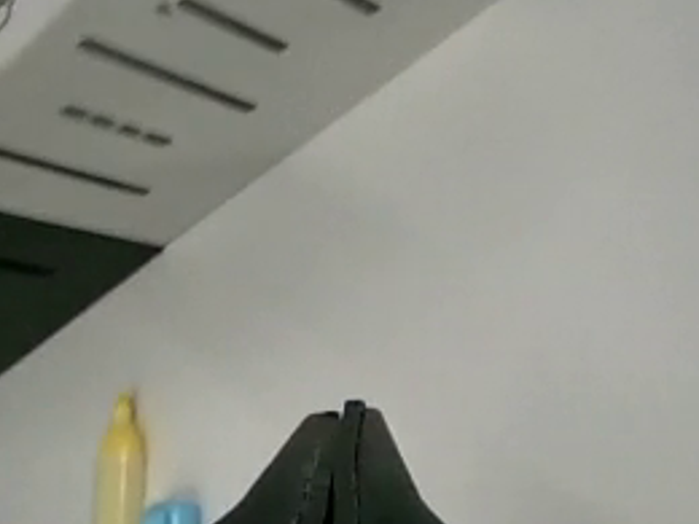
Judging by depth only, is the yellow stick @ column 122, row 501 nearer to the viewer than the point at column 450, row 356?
No
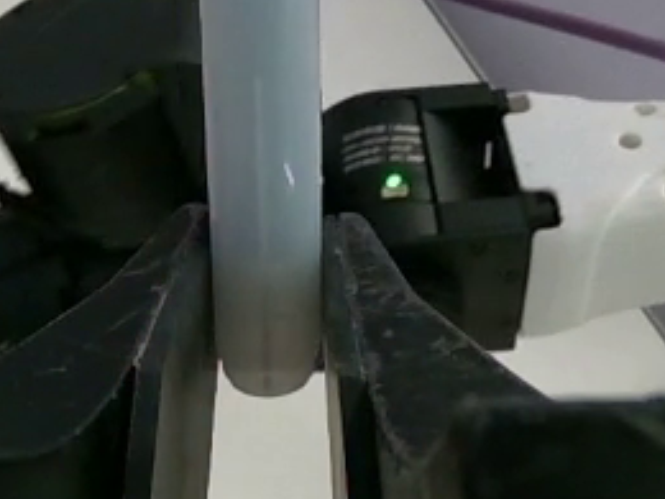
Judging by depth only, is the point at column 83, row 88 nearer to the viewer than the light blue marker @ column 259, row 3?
No
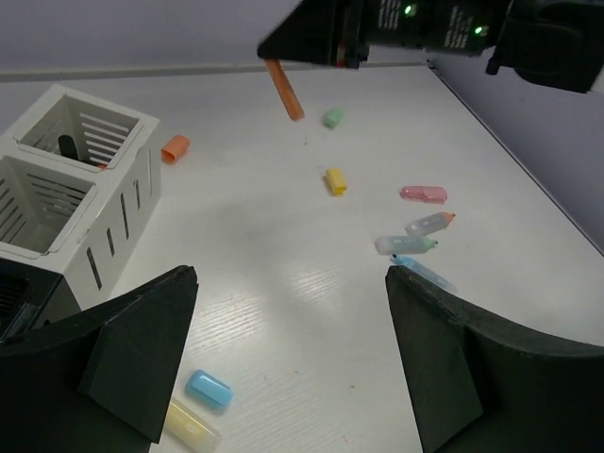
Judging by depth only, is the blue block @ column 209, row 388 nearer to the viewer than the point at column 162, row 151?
Yes
